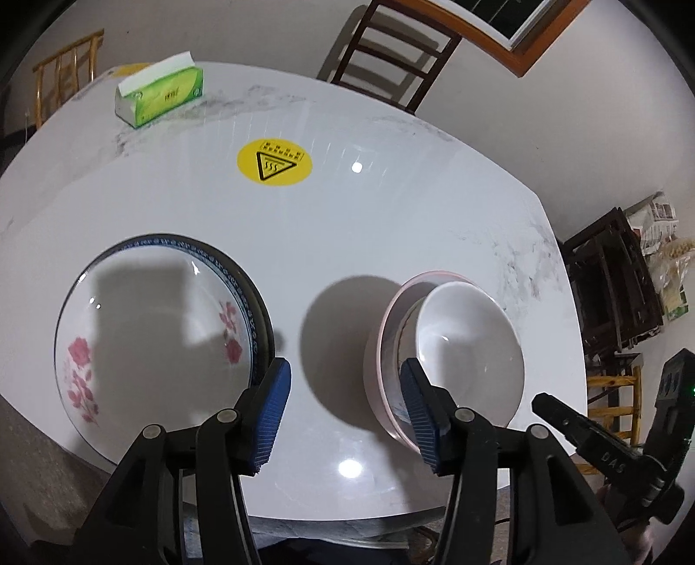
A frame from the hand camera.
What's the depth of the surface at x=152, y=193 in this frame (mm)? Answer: 226 millimeters
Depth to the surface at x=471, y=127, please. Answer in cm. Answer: 98.2 centimeters
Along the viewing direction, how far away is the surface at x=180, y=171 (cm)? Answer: 24.8 centimeters
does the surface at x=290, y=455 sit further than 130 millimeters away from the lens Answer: Yes
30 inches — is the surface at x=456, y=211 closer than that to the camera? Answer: Yes
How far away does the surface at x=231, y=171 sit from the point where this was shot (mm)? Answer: 272 millimeters
